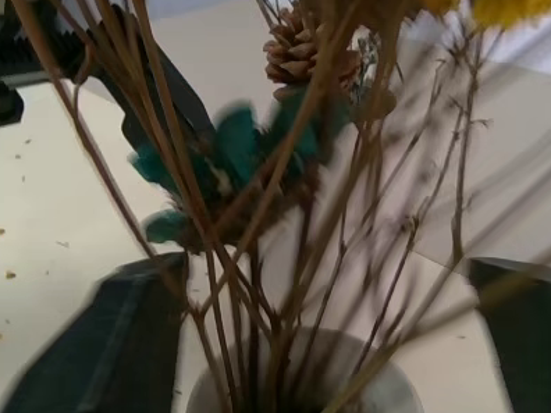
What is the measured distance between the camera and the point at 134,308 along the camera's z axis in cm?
7.6

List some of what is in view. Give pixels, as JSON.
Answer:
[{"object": "pinecone", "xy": [302, 52]}]

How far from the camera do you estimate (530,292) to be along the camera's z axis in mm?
82

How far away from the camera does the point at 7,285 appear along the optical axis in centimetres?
33.9

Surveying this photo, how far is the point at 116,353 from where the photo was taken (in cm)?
6.7

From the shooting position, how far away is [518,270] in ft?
0.281

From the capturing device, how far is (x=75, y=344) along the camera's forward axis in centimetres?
6.9
